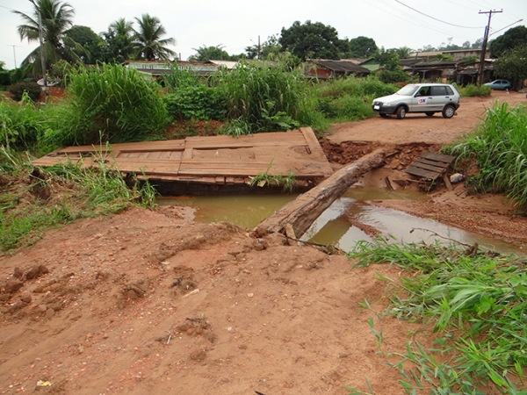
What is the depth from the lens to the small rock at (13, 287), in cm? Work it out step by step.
Edges: (4, 286), (23, 286)
Actual size across the line of sight ≈ 15.3 cm
Size in pixels = 23 - 4 = 19 px
Focal length ≈ 370 px
Depth = focal length * actual size / size in pixels = 370 * 15.3 / 19 = 297.9 cm
